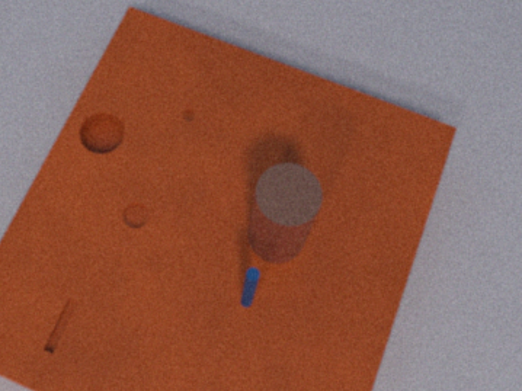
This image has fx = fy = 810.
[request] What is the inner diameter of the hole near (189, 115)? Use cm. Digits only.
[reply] 0.7
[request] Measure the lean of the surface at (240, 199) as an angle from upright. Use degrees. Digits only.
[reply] 90
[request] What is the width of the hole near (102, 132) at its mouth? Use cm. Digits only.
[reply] 2.5
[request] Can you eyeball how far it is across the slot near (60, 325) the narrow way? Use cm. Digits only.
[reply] 0.5
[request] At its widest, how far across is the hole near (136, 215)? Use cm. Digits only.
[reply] 1.4
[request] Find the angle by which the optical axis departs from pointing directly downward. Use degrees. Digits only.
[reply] 20
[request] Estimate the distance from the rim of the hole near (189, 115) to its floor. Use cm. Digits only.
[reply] 0.3
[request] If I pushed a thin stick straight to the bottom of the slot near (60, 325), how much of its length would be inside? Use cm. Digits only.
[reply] 0.5
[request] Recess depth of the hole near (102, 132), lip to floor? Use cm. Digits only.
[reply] 1.3
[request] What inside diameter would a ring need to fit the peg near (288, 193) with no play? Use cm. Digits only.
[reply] 3.0
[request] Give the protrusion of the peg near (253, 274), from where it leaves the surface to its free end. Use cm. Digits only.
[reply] 5.7
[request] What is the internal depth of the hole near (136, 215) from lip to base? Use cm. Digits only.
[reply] 0.4
